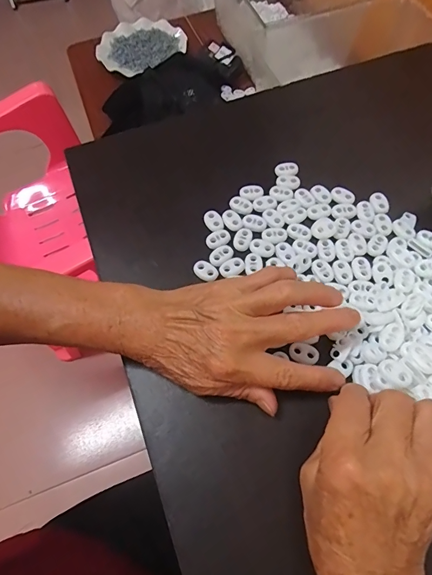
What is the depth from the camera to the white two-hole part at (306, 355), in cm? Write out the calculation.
Edges: (288, 353), (319, 353)
Physical span parallel to the image plane: about 2.3 cm
Apparent span = 319 - 288 = 31 px
Focal length: about 370 px
Distance = focal length * physical span / apparent span = 370 * 2.3 / 31 = 27.5 cm
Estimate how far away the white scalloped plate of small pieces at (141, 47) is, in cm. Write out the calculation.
Edges: (101, 63), (180, 27)
Physical span parallel to the image plane: about 18.4 cm
Apparent span = sqrt((180 - 101)^2 + (63 - 27)^2) = 87 px
Distance = focal length * physical span / apparent span = 370 * 18.4 / 87 = 78.3 cm
